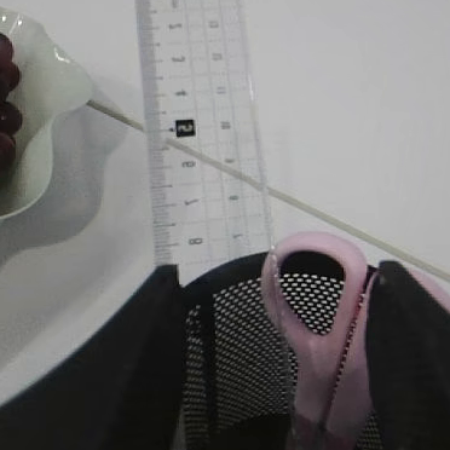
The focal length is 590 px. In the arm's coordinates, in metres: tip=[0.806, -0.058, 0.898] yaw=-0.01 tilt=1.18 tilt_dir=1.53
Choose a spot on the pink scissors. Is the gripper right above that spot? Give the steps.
Pink scissors: pixel (315, 373)
Going straight down, the gripper lands at: (248, 443)
Offset right in the image ≈ 0.014 m
Offset up in the image ≈ 0.000 m
Image right, in the arm's axes = (cos(yaw), sin(yaw)) = (cos(-0.01), sin(-0.01)) = (1.000, -0.010)
Image up, in the arm's axes = (-sin(yaw), cos(yaw)) = (0.010, 1.000)
Move = offset right × image right + offset up × image up = 0.014 × (1.000, -0.010) + 0.000 × (0.010, 1.000) = (0.014, 0.000) m
Goal = tip + move = (0.806, -0.058) + (0.014, 0.000) = (0.820, -0.058) m
Distance to move = √(0.014² + 0.000²) = 0.014 m
Lined up (within 0.02 m)? 0.014 < 0.02, so yes
